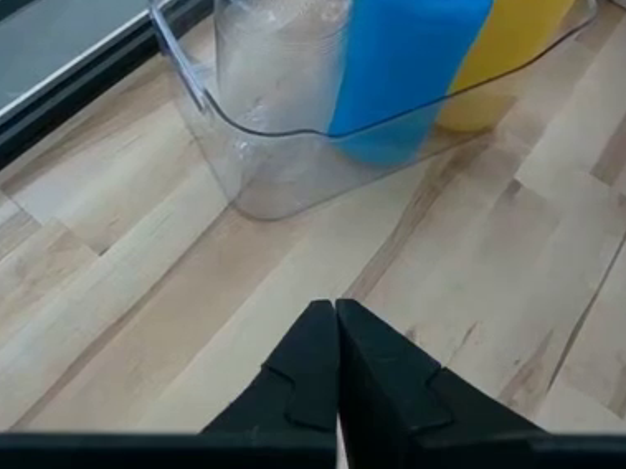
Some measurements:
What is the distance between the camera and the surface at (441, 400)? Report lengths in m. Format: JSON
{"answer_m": 0.067}

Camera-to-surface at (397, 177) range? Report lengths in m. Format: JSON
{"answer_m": 0.382}

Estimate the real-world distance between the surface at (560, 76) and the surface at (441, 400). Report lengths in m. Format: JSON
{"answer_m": 0.455}

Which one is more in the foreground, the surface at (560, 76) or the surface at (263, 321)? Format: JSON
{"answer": "surface at (263, 321)"}

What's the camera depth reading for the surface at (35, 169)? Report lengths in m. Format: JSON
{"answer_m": 0.346}

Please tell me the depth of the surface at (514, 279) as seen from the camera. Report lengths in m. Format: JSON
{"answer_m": 0.357}

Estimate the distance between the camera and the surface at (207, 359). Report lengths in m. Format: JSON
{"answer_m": 0.307}

